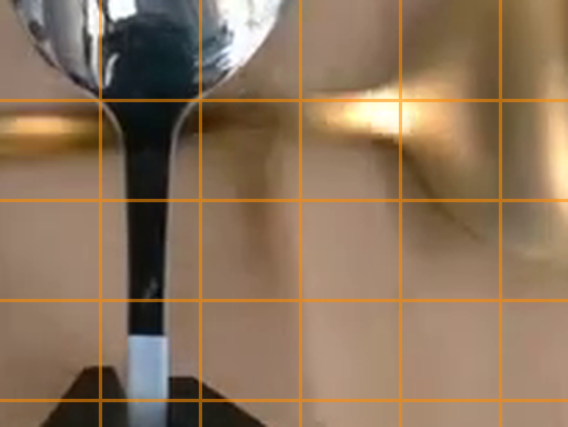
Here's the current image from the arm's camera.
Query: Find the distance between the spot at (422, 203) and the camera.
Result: roughly 12.1 cm
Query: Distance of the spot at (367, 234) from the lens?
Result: roughly 12.0 cm
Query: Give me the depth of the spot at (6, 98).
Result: roughly 11.3 cm
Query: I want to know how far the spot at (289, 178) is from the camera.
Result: roughly 11.8 cm
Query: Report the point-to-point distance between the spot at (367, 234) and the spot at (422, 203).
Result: roughly 0.8 cm
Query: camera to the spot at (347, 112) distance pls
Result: roughly 11.7 cm
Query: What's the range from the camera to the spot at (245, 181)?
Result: roughly 11.7 cm
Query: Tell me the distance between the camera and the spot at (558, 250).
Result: roughly 11.2 cm
